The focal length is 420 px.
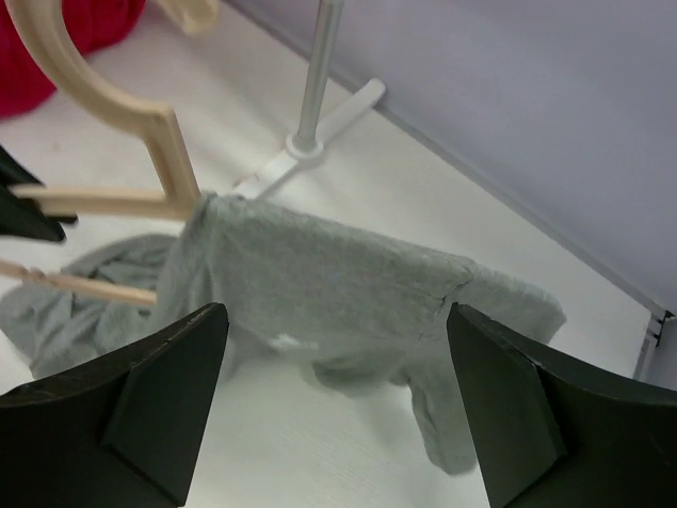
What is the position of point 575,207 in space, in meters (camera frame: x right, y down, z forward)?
(0.362, -0.071, 0.640)

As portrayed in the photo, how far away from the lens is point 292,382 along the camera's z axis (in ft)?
1.64

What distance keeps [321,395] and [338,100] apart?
0.45 metres

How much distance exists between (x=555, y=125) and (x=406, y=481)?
49.6cm

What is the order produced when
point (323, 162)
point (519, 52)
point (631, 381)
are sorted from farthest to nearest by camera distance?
point (323, 162) > point (519, 52) > point (631, 381)

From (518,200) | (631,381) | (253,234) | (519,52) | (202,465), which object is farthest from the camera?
(518,200)

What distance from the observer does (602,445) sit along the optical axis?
0.200 feet

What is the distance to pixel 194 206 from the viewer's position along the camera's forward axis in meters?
0.20

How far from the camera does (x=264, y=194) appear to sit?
57.4cm

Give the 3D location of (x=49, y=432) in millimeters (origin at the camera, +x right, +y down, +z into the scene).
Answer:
(-41, 26, 59)

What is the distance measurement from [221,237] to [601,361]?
2.035ft

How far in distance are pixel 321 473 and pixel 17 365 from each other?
0.35 m

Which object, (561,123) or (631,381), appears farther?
(561,123)

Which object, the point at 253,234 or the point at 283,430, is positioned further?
the point at 283,430

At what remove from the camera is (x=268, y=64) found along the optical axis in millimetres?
676

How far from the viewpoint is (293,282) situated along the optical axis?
0.731 ft

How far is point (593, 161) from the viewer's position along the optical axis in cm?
57.2

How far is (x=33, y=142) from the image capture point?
0.54 m

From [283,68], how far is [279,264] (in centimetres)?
56.1

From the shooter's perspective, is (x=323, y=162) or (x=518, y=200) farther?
(x=518, y=200)

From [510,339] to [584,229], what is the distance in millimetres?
658

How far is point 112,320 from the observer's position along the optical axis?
0.42m

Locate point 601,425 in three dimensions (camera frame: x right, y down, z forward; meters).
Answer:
(0.039, 0.025, 0.061)
